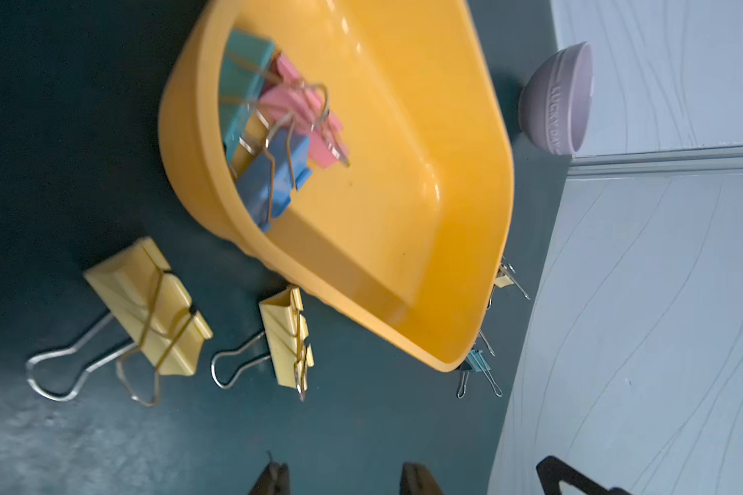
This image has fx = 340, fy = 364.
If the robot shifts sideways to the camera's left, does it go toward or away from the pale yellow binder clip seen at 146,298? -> Toward.
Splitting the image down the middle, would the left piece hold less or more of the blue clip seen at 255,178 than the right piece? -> More.
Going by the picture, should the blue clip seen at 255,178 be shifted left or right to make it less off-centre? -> Right.
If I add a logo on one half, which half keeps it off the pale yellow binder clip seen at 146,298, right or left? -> Right.
